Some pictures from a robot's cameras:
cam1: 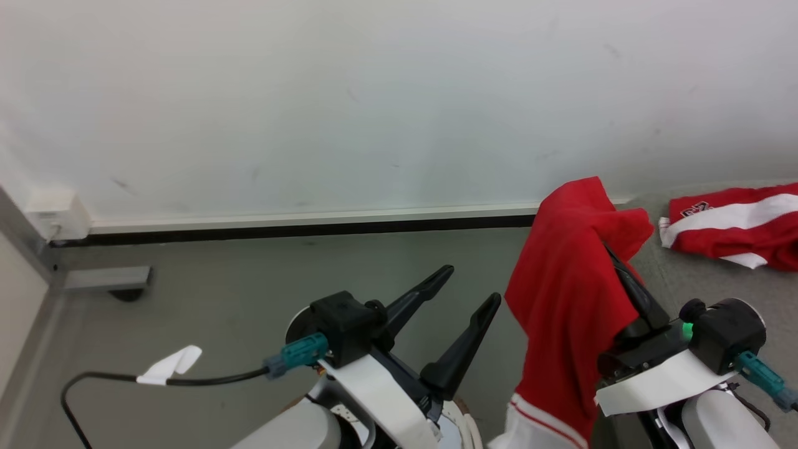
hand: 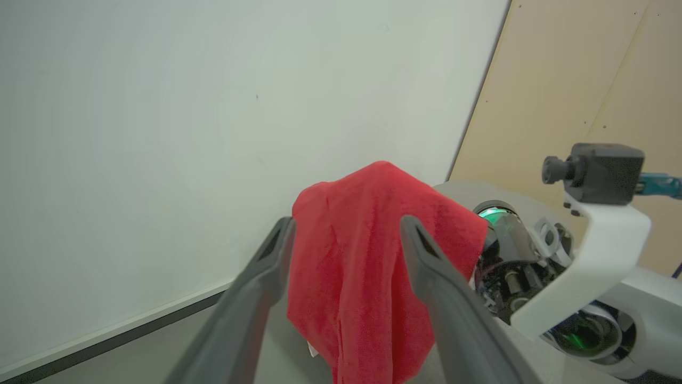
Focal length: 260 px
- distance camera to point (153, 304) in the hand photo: 62.9 centimeters
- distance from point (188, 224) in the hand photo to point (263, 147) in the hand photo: 26.4 centimeters
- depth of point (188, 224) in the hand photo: 61.5 centimeters
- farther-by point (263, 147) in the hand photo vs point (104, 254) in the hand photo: 16.8 centimeters
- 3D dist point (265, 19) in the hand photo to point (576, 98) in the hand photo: 116.7 centimeters
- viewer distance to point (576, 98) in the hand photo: 97.4 centimeters
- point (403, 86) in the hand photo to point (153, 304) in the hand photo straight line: 106.1 centimeters
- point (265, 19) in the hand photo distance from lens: 55.1 centimeters
